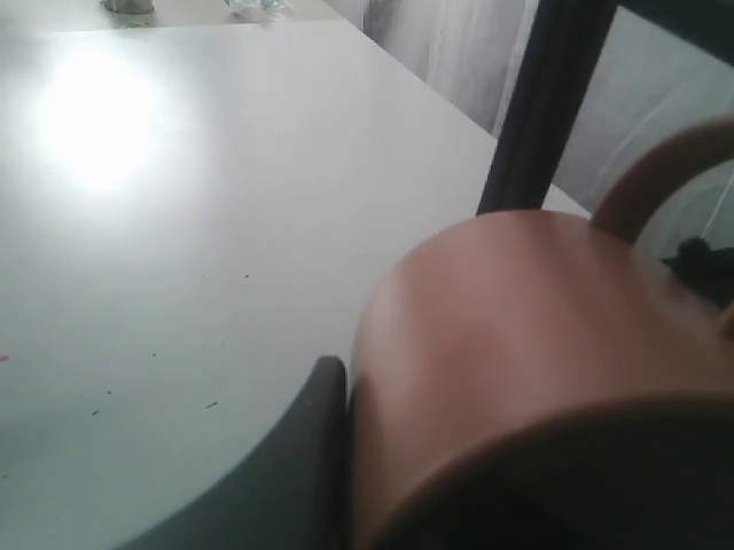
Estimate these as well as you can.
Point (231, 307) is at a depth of 46 cm.
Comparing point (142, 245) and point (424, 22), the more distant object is point (424, 22).
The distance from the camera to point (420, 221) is 58 cm.
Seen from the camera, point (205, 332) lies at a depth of 44 cm.
